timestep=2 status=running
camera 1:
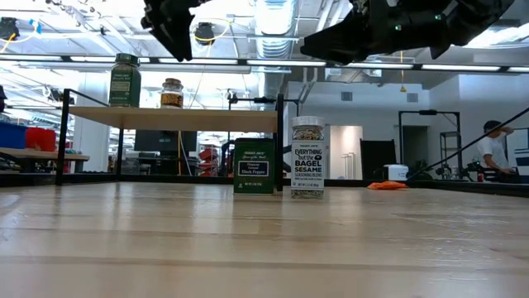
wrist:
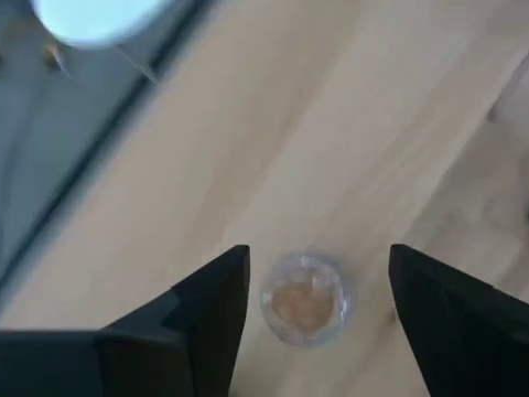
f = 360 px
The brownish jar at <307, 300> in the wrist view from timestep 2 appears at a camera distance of 0.2 metres.
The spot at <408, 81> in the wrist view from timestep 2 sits 0.2 metres from the camera.
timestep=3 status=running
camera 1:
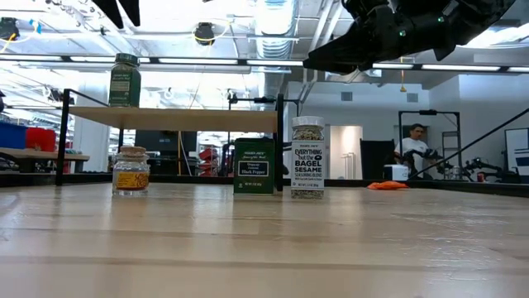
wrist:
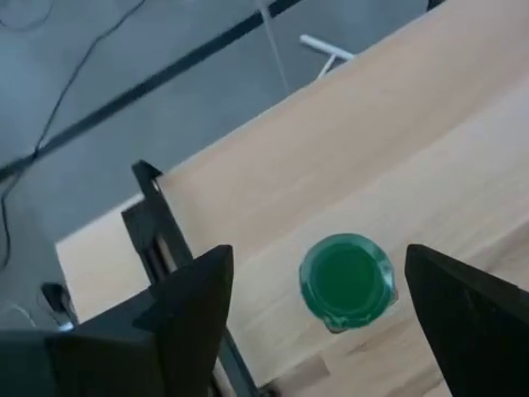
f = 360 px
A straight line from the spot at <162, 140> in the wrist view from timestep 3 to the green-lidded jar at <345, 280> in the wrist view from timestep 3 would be 1.5 metres long.
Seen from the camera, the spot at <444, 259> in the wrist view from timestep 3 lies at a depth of 0.1 metres.
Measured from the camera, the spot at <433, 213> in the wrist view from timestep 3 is 0.3 metres away.
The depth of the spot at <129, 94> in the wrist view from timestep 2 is 1.6 metres.
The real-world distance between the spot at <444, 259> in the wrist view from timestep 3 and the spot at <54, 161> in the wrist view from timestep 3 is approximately 1.8 metres.
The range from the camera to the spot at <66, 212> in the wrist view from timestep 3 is 1.5 metres.
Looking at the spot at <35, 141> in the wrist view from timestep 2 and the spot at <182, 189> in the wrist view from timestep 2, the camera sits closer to the spot at <182, 189> in the wrist view from timestep 2.
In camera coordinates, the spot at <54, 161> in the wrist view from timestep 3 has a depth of 1.6 metres.
